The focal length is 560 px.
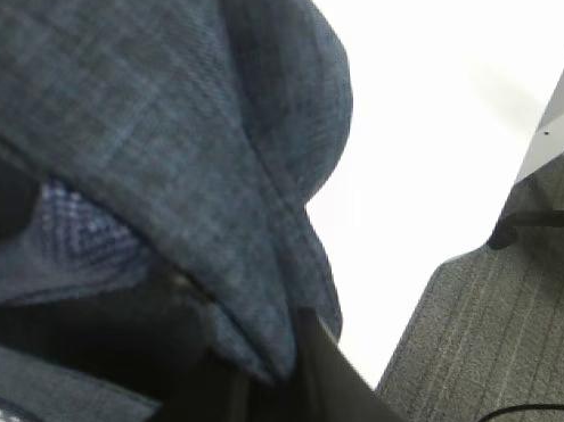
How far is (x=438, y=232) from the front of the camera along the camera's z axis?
0.40 metres

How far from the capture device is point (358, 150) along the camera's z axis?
1.306 feet

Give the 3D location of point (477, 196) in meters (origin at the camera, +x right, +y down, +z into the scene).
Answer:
(0.146, -0.011, 0.426)

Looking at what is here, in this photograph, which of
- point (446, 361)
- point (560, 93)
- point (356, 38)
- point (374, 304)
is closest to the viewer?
point (374, 304)

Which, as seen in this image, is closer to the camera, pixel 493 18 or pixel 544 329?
pixel 493 18

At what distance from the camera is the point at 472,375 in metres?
1.30

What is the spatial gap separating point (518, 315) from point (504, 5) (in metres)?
1.05

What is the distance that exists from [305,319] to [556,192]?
1.68 m

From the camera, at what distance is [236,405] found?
7.9 centimetres

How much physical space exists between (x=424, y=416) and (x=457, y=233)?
0.91m

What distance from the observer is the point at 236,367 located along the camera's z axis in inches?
3.50

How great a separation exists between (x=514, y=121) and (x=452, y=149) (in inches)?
3.25

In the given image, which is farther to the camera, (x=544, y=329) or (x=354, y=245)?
(x=544, y=329)

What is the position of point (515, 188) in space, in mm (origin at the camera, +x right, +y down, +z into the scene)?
(630, -63, 1548)

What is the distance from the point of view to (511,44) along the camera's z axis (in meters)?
0.53

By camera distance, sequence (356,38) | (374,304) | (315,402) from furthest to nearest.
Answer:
(356,38) > (374,304) > (315,402)

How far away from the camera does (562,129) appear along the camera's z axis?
99.3cm

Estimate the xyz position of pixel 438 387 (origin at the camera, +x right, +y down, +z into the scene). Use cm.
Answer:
(33.4, 37.8, 124.1)

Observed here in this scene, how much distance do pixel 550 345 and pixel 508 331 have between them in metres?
0.13

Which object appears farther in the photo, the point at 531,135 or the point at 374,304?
the point at 531,135

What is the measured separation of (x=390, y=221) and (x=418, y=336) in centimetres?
95.4

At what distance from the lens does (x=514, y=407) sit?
130.2 centimetres

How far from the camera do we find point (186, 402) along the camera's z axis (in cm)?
8.1
